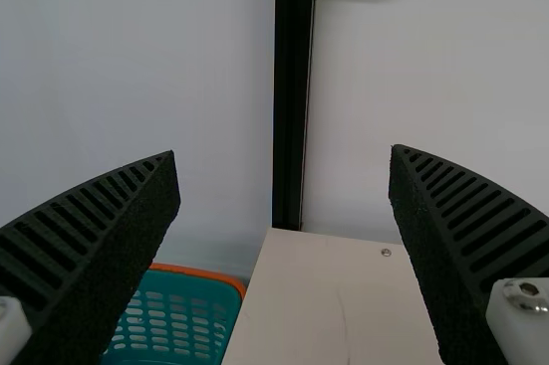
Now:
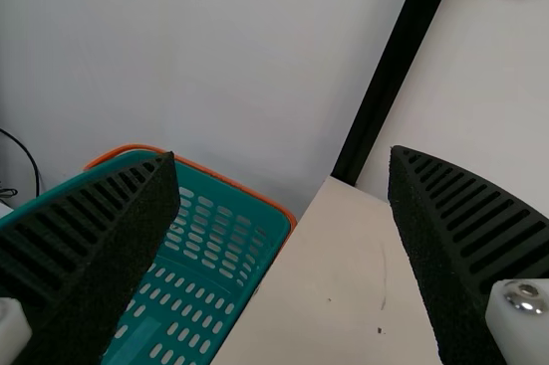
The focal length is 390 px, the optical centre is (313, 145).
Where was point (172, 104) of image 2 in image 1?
hidden
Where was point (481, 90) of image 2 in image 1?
[389, 97]
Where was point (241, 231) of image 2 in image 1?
[200, 312]
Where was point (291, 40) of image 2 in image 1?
[183, 105]
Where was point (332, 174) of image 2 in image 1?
[272, 225]
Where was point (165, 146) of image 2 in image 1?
hidden
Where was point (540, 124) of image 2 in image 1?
[458, 113]
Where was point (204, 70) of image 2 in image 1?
[110, 159]
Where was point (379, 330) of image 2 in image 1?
out of view
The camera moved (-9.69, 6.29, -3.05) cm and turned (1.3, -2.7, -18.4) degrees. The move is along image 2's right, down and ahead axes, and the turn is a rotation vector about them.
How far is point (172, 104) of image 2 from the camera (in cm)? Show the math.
In image 1: hidden, so can't triangulate
Depth: about 67.7 cm
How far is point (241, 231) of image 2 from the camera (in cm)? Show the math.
In image 1: (200, 312)
Lens distortion: small
With the camera's turn undone = (200, 312) rotated by (-1.3, 2.7, 18.4) degrees = (171, 279)
Shift in x = 171 - 241 = -70 px
Pixels from centre = 171 - 313 = -142 px
Depth = (focal length * move right - pixels from centre * move ahead) / shift = (390 * (-9.69) - (-142) * (-3.05)) / (-70) = (-3779.1 - 433.1) / (-70) = -4212.2 / (-70) = 60.2 cm
